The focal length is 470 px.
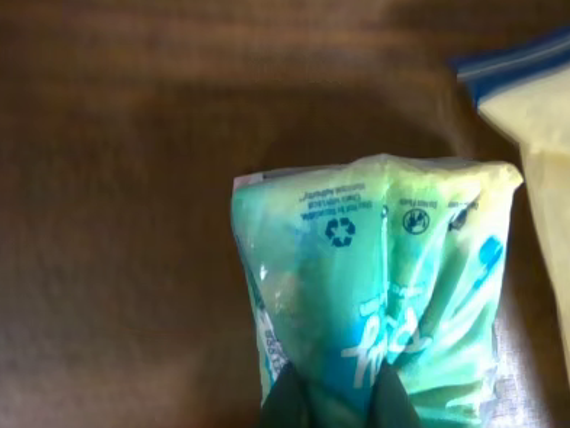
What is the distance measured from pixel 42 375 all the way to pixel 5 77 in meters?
0.06

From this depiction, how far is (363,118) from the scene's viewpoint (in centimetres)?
10.0

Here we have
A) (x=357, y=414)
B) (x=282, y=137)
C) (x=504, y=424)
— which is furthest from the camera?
(x=504, y=424)

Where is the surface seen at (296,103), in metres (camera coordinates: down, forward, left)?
(-0.023, 0.098, -0.003)

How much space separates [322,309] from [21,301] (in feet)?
0.21

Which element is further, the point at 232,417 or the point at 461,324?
the point at 232,417

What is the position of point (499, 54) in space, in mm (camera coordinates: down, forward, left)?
(-35, 99, -47)

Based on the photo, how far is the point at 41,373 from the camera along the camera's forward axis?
0.347 feet

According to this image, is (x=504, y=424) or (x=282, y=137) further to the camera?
(x=504, y=424)

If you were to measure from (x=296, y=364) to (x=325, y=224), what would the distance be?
0.081ft

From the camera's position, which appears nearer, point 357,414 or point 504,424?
point 357,414

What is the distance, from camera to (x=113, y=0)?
0.09m

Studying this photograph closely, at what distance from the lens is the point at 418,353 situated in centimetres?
8.9

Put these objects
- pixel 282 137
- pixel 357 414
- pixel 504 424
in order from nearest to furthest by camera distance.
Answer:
pixel 357 414 → pixel 282 137 → pixel 504 424

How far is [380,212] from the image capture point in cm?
8.1

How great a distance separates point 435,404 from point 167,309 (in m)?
0.06

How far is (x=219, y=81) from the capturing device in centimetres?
9.6

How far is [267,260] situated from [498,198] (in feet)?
0.15

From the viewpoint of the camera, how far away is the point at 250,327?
0.11 meters

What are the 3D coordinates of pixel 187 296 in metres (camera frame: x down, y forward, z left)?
(0.018, 0.105, 0.021)

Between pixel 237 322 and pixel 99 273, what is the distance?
31 mm

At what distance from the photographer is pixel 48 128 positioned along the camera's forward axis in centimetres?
9.5

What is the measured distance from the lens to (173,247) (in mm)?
103
